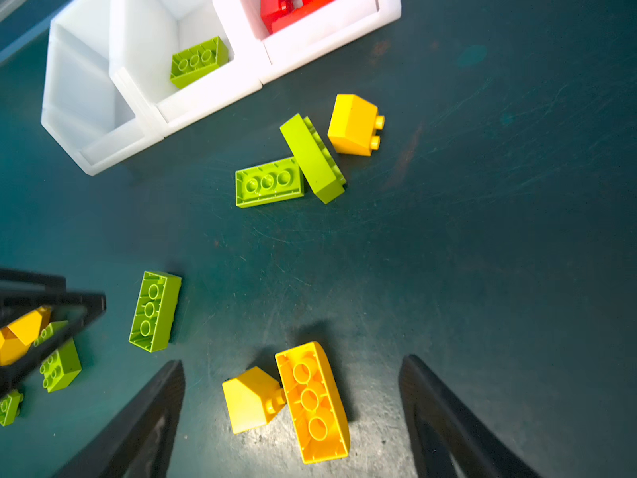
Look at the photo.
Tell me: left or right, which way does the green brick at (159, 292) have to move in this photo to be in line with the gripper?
right

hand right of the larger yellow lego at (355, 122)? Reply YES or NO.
NO

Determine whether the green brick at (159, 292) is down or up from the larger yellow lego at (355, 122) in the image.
down

